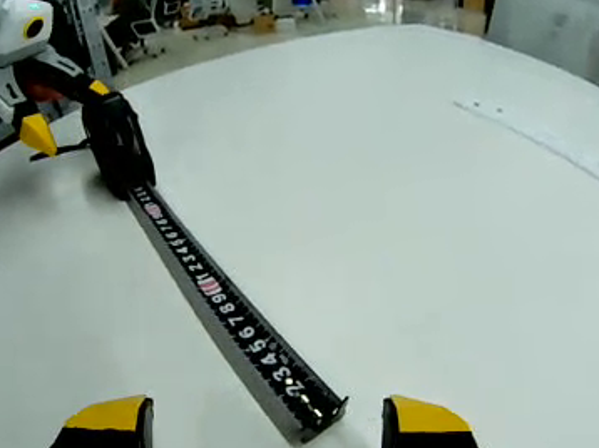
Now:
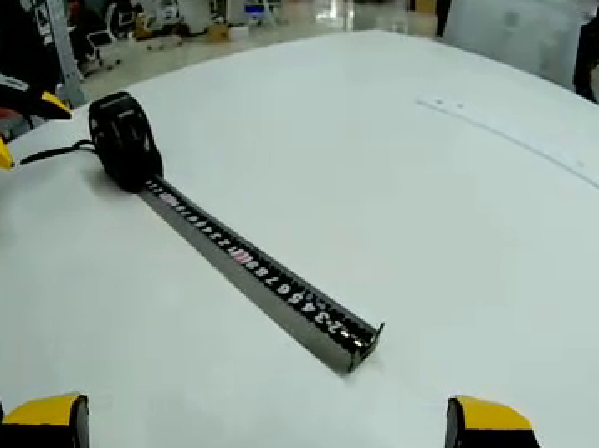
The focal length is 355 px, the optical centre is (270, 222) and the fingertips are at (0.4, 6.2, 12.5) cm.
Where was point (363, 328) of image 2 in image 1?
[326, 396]
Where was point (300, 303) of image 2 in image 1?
[261, 352]
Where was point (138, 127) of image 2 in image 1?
[123, 132]
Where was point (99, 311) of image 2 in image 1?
[63, 331]
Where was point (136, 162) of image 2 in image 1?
[127, 168]
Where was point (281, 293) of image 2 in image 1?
[243, 337]
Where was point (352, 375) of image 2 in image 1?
[306, 446]
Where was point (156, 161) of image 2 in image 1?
[147, 166]
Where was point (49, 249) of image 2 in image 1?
[32, 258]
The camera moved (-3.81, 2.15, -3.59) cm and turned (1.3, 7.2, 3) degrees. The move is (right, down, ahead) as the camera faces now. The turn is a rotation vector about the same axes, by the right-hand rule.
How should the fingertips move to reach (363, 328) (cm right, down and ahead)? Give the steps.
Same point in image 1: (326, 396)
Lens distortion: too large to triangulate
Depth ≈ 17.7 cm
Right of the camera ≈ 4.9 cm
Down from the camera ≈ 5.6 cm
From the fingertips = (right, down, depth) − fingertips = (4.9, 5.6, 17.7) − (0.4, 6.2, 12.5) = (4.5, -0.6, 5.2) cm
Is that point where the fingertips would close? no
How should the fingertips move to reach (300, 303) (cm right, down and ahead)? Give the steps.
Same point in image 1: (261, 352)
Lens distortion: small
With the camera's turn undone = (261, 352) rotated by (-1.3, -7.2, -3) degrees = (223, 364)
Disparity in x = 223 − 300 = -77 px
Pixels from centre = 223 − 270 = -47 px
Depth = (focal length × move right − pixels from centre × move ahead) / disparity = (355 × (-3.81) − (-47) × (-3.59)) / (-77) = (-1352.55 − 168.73) / (-77) = -1521.28 / (-77) = 19.8 cm
Right of the camera = (x − centre x) × depth / focal length = (300 − 270) × 19.8 / 355 = 1.7 cm
Down from the camera = (y − centre y) × depth / focal length = (303 − 222) × 19.8 / 355 = 4.5 cm
From the fingertips = (right, down, depth) − fingertips = (1.7, 4.5, 19.8) − (0.4, 6.2, 12.5) = (1.3, -1.7, 7.3) cm
Is that point where the fingertips would close? no
